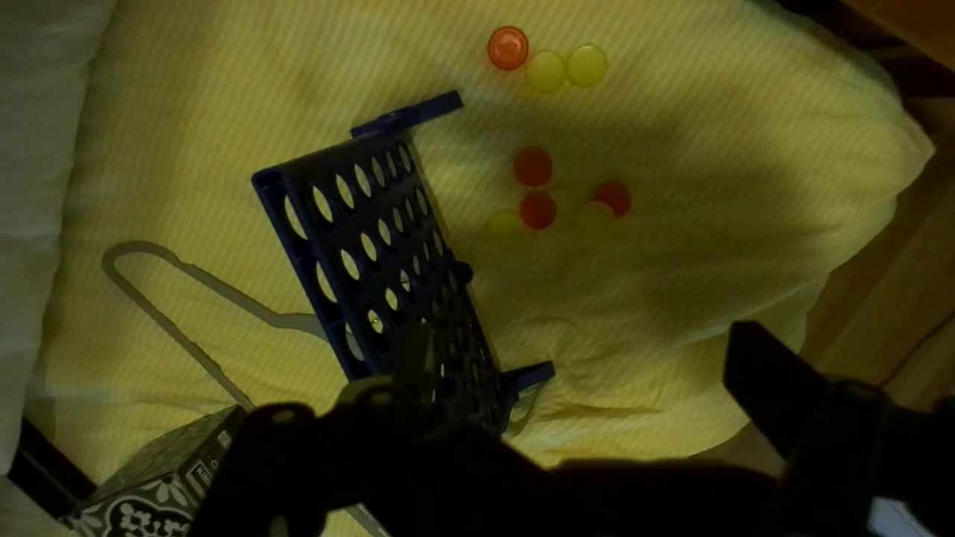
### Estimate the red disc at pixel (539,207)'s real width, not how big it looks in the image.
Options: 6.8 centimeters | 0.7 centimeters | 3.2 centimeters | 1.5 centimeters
3.2 centimeters

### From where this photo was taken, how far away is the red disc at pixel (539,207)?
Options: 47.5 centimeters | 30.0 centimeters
47.5 centimeters

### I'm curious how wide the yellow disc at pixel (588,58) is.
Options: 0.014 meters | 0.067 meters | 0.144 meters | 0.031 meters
0.031 meters

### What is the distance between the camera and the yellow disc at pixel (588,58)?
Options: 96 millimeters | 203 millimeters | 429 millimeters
429 millimeters

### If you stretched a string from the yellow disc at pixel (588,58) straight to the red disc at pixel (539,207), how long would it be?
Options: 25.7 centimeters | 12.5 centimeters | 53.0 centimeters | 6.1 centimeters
12.5 centimeters

